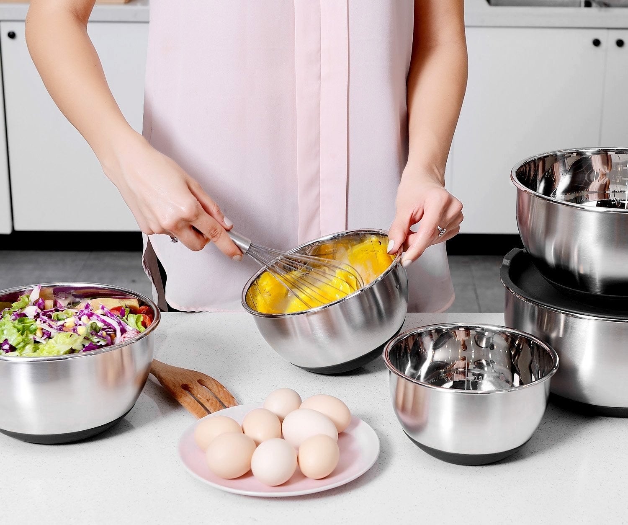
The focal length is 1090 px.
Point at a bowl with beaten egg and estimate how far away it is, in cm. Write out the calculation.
Pixel: (338, 311)
Endpoints: (264, 339), (405, 271)
Size in pixels = √((405 - 264)² + (339 - 271)²) = 157 px
Real size ≈ 17.8 cm
Depth = focal length × real size / size in pixels = 1090 × 17.8 / 157 = 123.6 cm
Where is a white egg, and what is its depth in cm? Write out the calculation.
Pixel: (306, 426)
Endpoints: (281, 428), (335, 425)
Size in pixels = √((335 - 281)² + (428 - 425)²) = 54 px
Real size ≈ 5.5 cm
Depth = focal length × real size / size in pixels = 1090 × 5.5 / 54 = 111.0 cm
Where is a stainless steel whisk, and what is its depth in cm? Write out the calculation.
Pixel: (302, 271)
Endpoints: (227, 232), (355, 290)
Size in pixels = √((355 - 227)² + (290 - 232)²) = 141 px
Real size ≈ 17.3 cm
Depth = focal length × real size / size in pixels = 1090 × 17.3 / 141 = 133.7 cm
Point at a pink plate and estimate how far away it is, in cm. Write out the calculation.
Pixel: (296, 486)
Endpoints: (184, 463), (377, 458)
Size in pixels = √((377 - 184)² + (463 - 458)²) = 193 px
Real size ≈ 19.6 cm
Depth = focal length × real size / size in pixels = 1090 × 19.6 / 193 = 110.7 cm
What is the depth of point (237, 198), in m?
1.56
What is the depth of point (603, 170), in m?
1.29
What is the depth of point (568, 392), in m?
1.19
